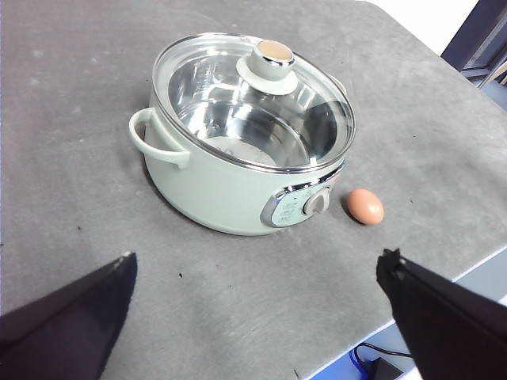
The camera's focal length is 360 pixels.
Question: If the photo is rotated 180 degrees, on which side of the lid does the egg at (x=365, y=206) appear, right or left?
Answer: Left

Question: If the lid is tapped gently on its right side as the camera sees it, so it shifts a bit, are the egg at (x=365, y=206) and the lid further apart or closer together afterwards?
Answer: Further apart

